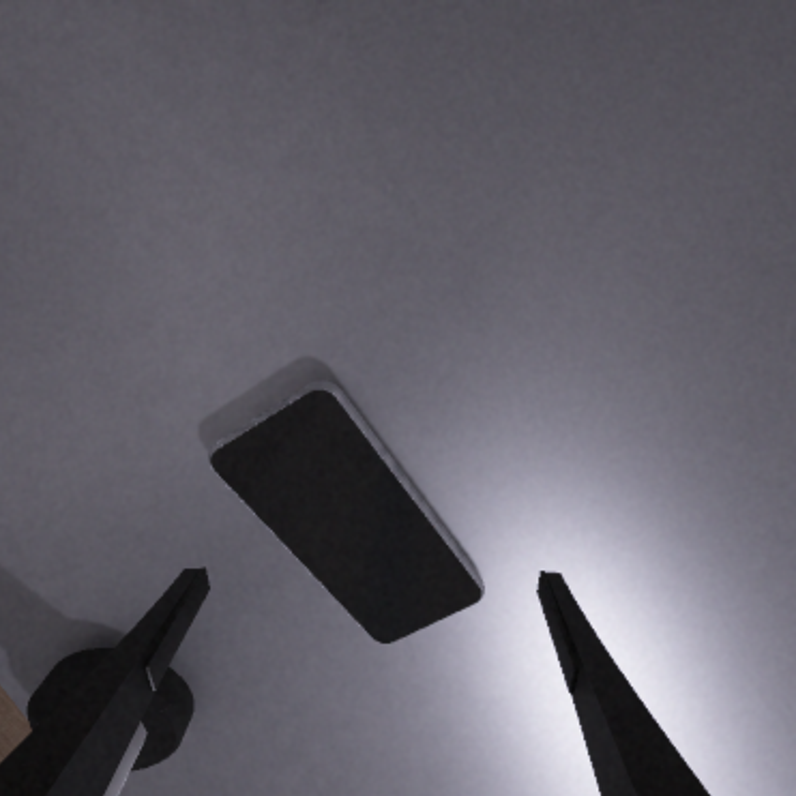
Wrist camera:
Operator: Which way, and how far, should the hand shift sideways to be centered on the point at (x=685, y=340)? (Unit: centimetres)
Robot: Right by 13.4 cm.
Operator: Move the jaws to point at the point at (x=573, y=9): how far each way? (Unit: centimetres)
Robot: Right by 6.7 cm / up by 16.1 cm.
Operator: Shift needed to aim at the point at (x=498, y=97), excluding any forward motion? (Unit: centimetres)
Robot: Right by 4.3 cm / up by 13.6 cm.
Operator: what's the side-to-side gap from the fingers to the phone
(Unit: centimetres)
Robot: Left by 2.3 cm.
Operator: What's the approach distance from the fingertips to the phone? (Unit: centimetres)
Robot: 9.0 cm.
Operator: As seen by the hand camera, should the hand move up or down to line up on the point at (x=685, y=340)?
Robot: Up.
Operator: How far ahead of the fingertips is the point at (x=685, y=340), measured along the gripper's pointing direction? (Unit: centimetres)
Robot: 10.0 cm.
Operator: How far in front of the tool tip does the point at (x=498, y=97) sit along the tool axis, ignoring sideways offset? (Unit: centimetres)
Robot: 9.8 cm.
